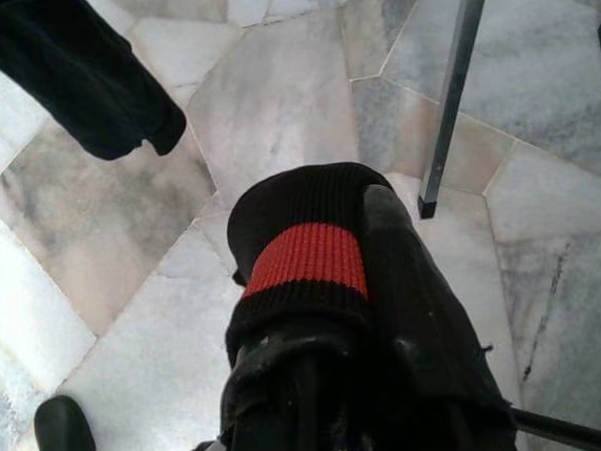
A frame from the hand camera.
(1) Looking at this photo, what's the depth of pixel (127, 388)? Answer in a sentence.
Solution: Looking through the camera, pixel (127, 388) is about 64.2 centimetres away.
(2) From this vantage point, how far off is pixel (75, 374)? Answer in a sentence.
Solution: Pixel (75, 374) lies at roughly 64.7 centimetres from the camera.
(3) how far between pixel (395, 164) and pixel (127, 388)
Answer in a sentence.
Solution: A string stretched from pixel (395, 164) to pixel (127, 388) would measure 54.6 centimetres.
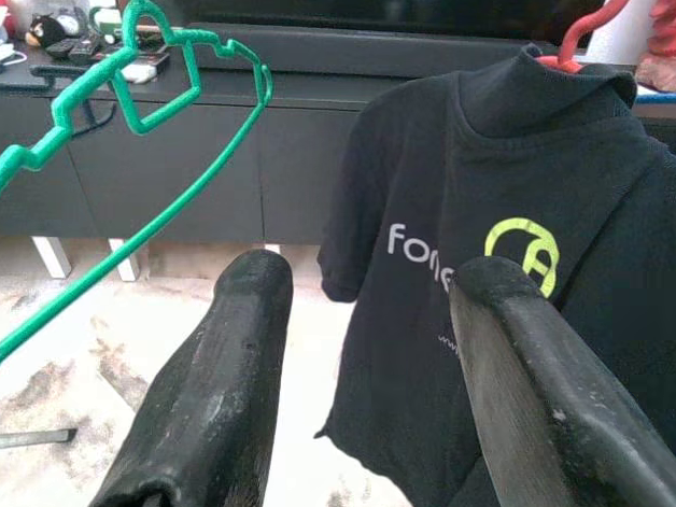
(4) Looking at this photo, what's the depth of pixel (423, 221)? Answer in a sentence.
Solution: Looking through the camera, pixel (423, 221) is about 40.8 centimetres away.
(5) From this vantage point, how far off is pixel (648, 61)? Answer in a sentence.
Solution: Pixel (648, 61) lies at roughly 103.5 centimetres from the camera.
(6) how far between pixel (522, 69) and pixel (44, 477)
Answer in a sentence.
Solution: A string stretched from pixel (522, 69) to pixel (44, 477) would measure 102.4 centimetres.
